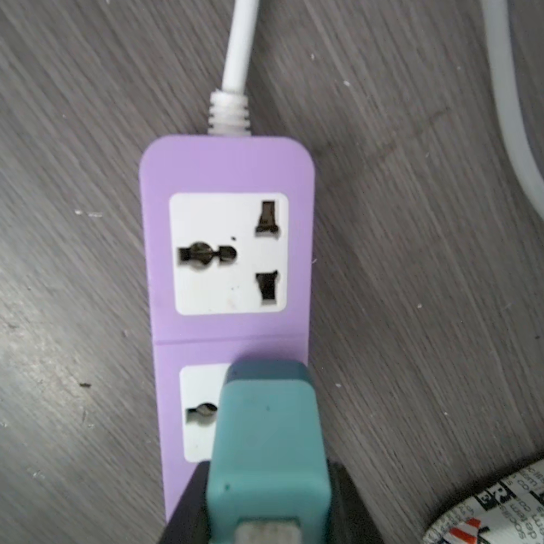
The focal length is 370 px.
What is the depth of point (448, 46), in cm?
12.6
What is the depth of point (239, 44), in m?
0.108
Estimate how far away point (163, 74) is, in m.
0.118
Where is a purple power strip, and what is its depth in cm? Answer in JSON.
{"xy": [188, 164], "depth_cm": 9.6}
